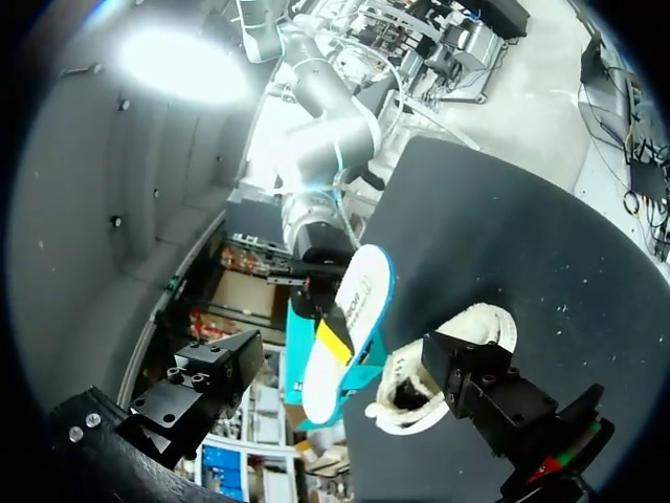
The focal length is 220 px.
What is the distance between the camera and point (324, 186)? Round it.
~35 centimeters
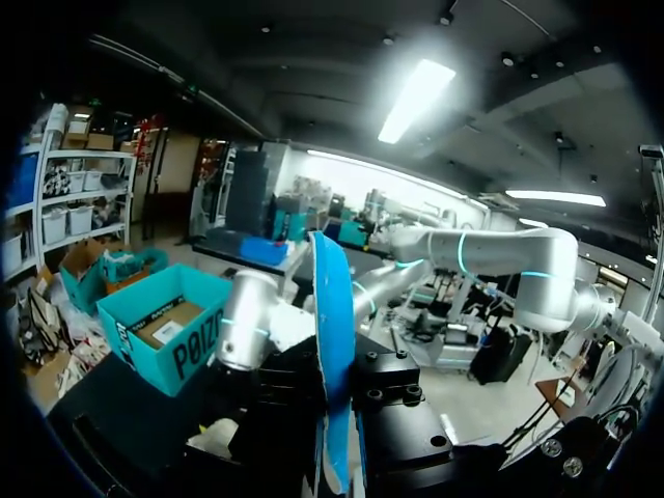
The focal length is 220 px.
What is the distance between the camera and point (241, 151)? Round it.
~154 centimeters
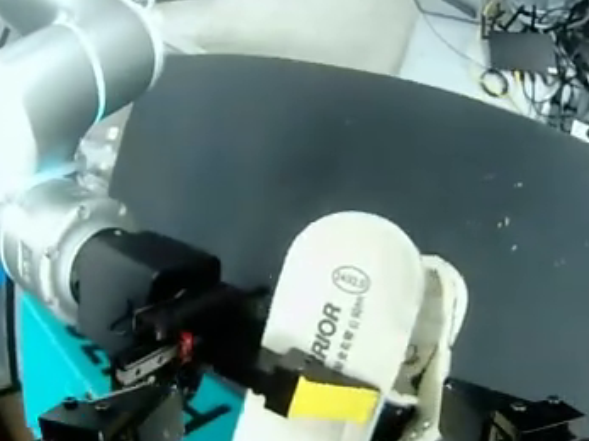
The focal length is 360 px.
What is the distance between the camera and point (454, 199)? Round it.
~31 centimeters
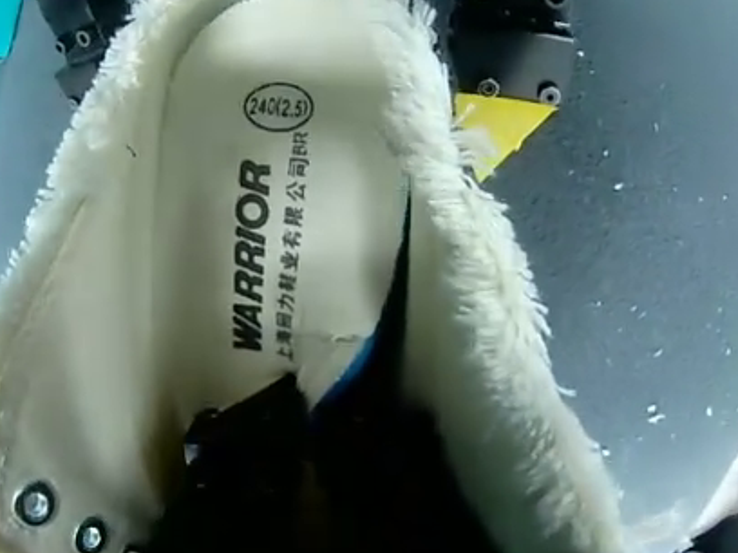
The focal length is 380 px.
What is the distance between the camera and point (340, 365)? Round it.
~9 centimeters
